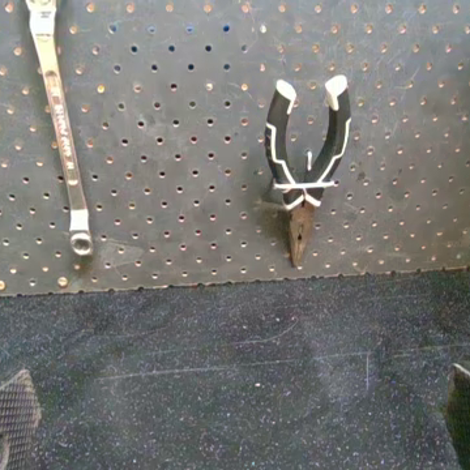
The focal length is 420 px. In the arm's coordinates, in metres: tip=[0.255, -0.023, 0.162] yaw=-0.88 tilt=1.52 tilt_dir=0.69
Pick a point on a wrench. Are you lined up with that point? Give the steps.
Wrench: at (62, 124)
Where the gripper would land, going straight down: below the picture
Error right in the picture ~ -0.128 m
Error up in the picture ~ 0.231 m
Picture right, in the arm's axes = (cos(yaw), sin(yaw)) = (cos(-0.88), sin(-0.88)) = (0.637, -0.771)
Picture up, in the arm's axes = (-sin(yaw), cos(yaw)) = (0.771, 0.637)
Move = error right * picture right + error up * picture up = -0.128 * (0.637, -0.771) + 0.231 * (0.771, 0.637) = (0.097, 0.246) m
Target = tip + move = (0.255, -0.023) + (0.097, 0.246) = (0.352, 0.223) m
Length of the move = sqrt(0.097**2 + 0.246**2) = 0.264 m
Lined up (within 0.02 m)? 0.264 >= 0.02, so no
